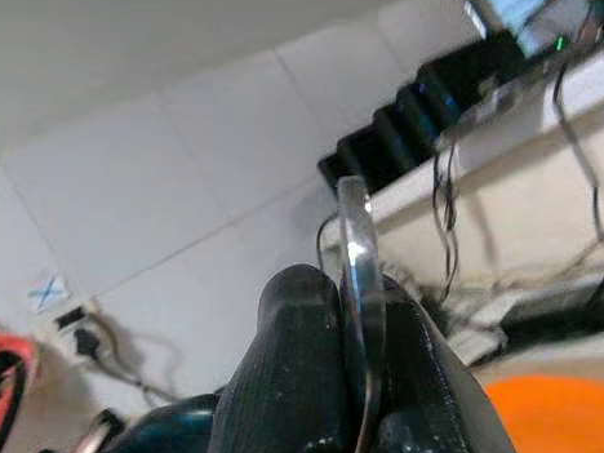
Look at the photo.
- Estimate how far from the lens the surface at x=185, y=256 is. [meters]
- 0.866 meters
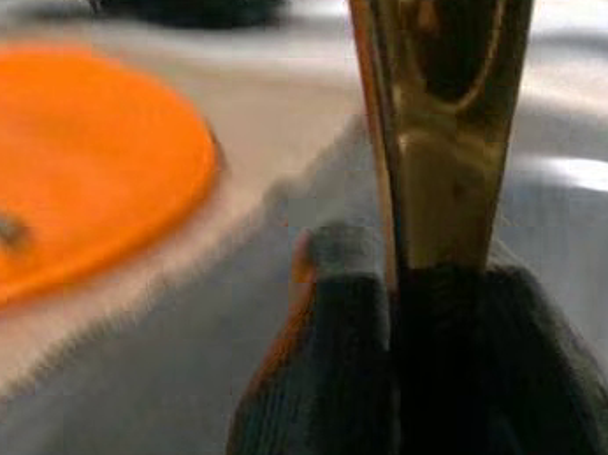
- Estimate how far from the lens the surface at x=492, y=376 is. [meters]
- 0.066 meters
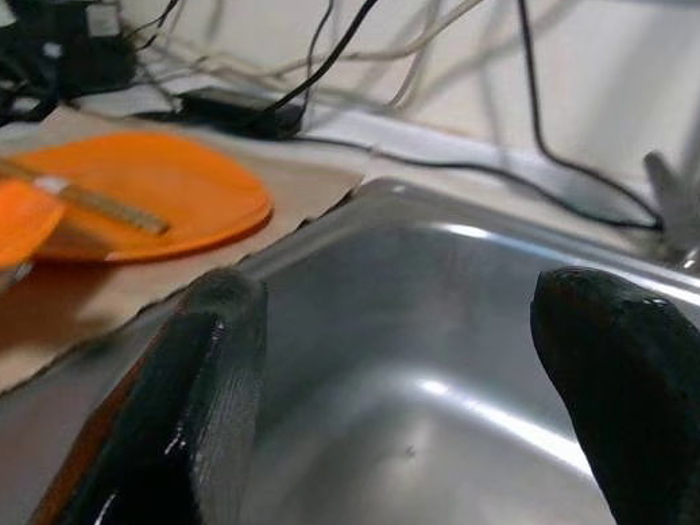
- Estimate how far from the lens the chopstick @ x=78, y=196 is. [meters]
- 0.382 meters
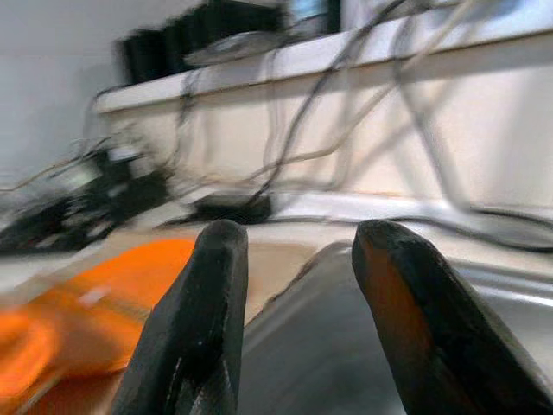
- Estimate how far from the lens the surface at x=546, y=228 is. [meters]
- 0.331 meters
